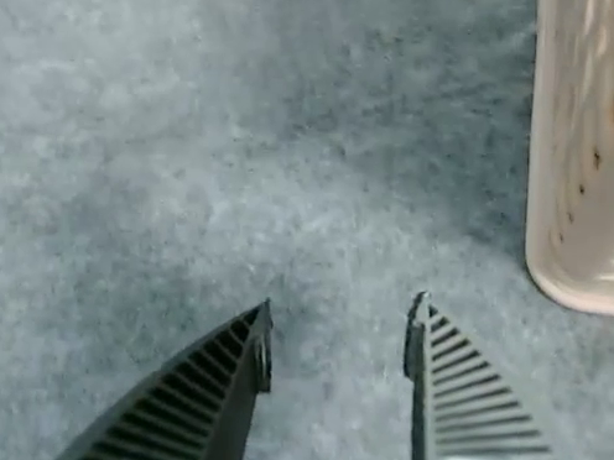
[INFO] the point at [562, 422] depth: 15.7 centimeters
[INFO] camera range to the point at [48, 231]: 22.7 centimeters
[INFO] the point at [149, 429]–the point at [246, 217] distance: 12.1 centimeters
